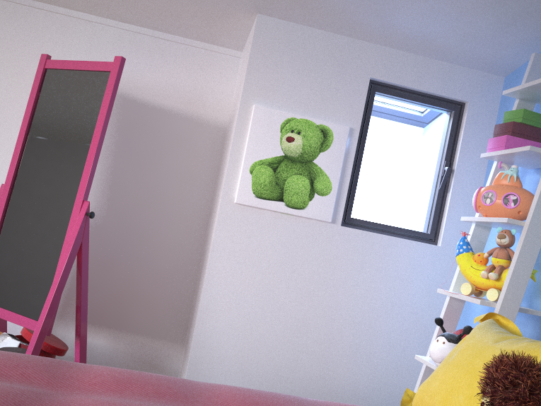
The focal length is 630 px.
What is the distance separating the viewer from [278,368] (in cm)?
280

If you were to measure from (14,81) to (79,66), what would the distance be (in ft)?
1.69

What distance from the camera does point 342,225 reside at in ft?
9.52

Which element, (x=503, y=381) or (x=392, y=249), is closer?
(x=503, y=381)

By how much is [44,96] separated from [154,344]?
4.18ft

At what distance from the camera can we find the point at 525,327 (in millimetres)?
2450

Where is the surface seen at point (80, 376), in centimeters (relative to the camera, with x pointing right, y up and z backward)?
(-48, -44, -154)

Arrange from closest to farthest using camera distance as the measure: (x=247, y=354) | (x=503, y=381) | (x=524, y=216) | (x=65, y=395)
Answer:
(x=503, y=381) → (x=65, y=395) → (x=524, y=216) → (x=247, y=354)

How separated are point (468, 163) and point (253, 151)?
103 centimetres

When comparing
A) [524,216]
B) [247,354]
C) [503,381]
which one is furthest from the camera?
[247,354]

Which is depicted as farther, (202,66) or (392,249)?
(202,66)

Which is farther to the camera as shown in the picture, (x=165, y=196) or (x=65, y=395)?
(x=165, y=196)

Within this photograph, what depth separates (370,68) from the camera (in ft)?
9.50

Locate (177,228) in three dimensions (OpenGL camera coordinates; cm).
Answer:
(-46, -13, -309)

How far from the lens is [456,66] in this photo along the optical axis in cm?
298

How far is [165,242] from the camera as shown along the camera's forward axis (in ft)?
10.1

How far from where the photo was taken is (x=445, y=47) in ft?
9.35

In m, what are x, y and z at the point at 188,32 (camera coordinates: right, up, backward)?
(-0.39, 0.82, -3.04)

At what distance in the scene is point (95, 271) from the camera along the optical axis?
301cm

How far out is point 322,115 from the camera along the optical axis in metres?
2.85

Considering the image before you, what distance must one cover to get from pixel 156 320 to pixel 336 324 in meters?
0.89

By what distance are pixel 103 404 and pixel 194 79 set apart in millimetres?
2069

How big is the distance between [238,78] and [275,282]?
1.01 meters
